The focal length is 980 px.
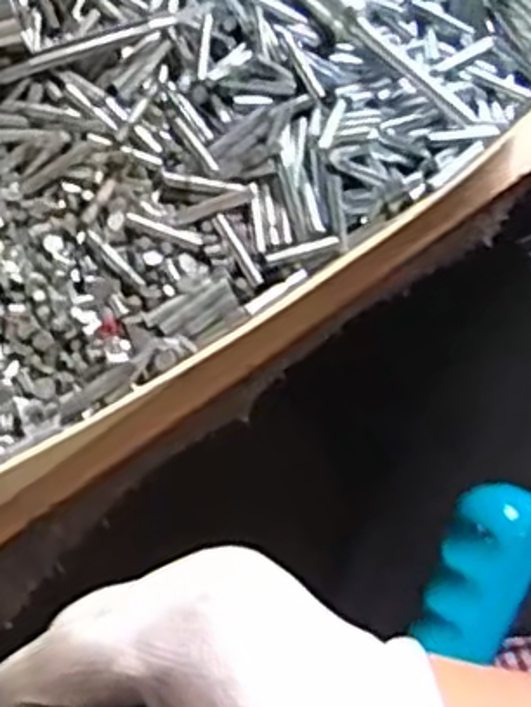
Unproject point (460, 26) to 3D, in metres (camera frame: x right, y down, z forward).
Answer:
(0.078, -0.132, 0.391)

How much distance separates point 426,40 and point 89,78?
135 mm

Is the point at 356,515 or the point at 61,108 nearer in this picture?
the point at 61,108

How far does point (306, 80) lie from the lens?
360mm

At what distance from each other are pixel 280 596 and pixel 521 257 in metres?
0.348

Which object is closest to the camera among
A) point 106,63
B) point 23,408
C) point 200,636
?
point 200,636

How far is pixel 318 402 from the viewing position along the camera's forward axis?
1.967ft

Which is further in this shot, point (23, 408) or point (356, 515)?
point (356, 515)

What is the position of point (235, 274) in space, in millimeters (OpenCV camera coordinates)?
(-11, -28, 340)

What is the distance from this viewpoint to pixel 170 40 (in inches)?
14.13

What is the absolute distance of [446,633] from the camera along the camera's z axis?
1.407ft

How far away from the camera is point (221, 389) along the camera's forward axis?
378 mm

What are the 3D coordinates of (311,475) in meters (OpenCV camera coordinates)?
(0.025, 0.069, 0.584)

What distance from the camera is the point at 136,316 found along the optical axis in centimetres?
32.9

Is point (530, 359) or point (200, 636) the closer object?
point (200, 636)

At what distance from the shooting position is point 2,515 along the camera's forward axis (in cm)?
34.6

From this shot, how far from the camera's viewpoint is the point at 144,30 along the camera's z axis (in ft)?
1.157

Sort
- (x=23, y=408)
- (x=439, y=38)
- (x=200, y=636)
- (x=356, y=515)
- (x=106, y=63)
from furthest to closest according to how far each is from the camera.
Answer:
1. (x=356, y=515)
2. (x=439, y=38)
3. (x=106, y=63)
4. (x=23, y=408)
5. (x=200, y=636)

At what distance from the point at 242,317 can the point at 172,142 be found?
0.232 feet

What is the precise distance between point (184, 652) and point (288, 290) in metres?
0.127

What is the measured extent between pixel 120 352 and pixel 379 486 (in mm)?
301

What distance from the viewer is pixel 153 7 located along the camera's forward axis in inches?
14.51

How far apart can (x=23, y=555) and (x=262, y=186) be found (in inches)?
6.20
